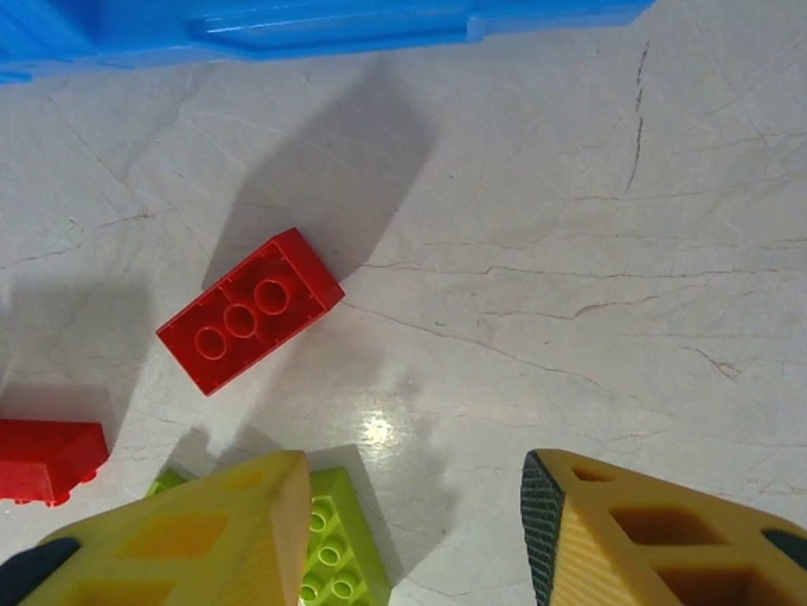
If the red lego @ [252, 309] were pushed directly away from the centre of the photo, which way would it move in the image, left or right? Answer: Left
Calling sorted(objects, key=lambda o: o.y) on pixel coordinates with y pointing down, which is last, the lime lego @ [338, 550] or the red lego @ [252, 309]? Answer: The lime lego
